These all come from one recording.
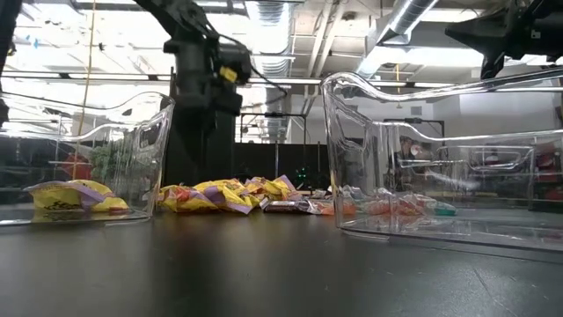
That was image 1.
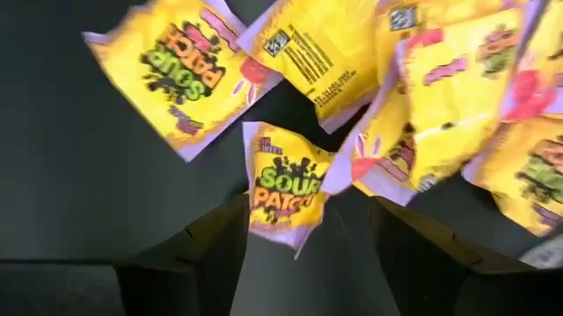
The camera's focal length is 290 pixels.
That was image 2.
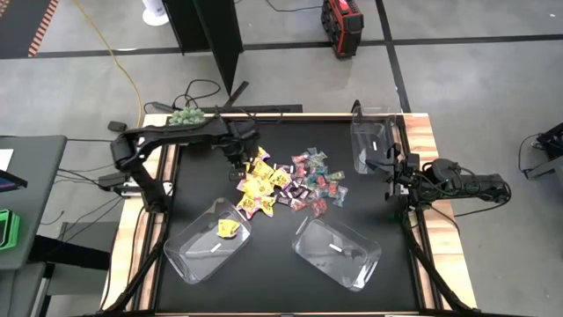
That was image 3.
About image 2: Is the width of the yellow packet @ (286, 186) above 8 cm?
No.
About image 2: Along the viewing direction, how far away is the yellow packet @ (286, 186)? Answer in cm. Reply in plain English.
The estimated depth of the yellow packet @ (286, 186) from the camera is 15.2 cm.
